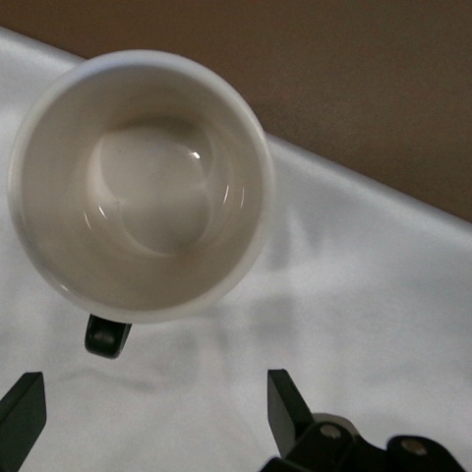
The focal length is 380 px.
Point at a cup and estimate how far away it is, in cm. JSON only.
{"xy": [142, 181], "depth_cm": 22.1}
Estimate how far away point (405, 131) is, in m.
0.220
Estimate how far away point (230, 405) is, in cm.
24.0
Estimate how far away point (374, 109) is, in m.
0.218
